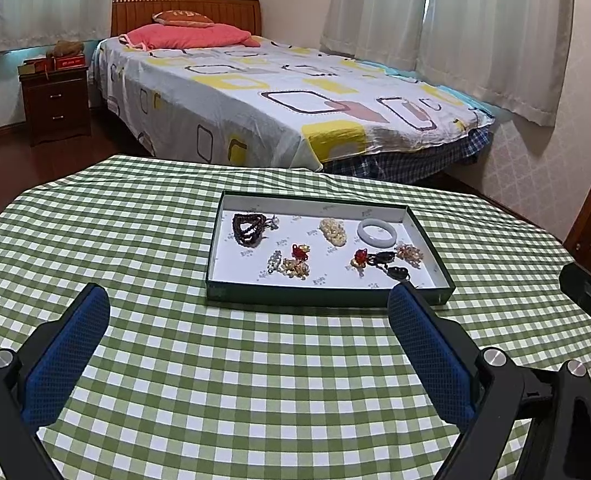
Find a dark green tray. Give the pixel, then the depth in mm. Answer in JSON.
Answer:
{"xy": [324, 296], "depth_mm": 407}

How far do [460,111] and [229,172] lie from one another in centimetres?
132.8

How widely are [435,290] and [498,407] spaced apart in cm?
39.1

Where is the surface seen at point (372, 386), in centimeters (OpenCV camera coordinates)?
(8.5, 15.9, 33.8)

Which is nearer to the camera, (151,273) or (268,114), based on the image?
(151,273)

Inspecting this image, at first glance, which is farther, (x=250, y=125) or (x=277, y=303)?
(x=250, y=125)

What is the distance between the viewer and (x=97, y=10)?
1.606 meters

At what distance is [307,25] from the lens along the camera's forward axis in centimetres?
227.6

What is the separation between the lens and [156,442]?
0.248 metres

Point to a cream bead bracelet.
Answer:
(332,230)

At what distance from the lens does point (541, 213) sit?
154.3 centimetres

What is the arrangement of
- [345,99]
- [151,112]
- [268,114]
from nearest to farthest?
[268,114] < [345,99] < [151,112]

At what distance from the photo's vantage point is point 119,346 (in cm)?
31.9

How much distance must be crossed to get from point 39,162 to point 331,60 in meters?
1.901

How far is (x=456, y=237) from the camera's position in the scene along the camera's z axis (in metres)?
0.599

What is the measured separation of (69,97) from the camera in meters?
1.639

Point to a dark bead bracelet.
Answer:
(248, 227)

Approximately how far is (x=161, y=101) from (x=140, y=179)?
767 millimetres

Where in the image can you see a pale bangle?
[376, 232]

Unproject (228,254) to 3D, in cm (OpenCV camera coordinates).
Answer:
(-9.3, 2.0, 47.1)

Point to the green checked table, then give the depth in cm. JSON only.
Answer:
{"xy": [194, 387], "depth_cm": 30.5}

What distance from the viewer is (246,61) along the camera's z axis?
4.896ft

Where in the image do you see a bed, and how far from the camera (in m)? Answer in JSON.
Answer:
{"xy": [276, 101], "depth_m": 0.905}
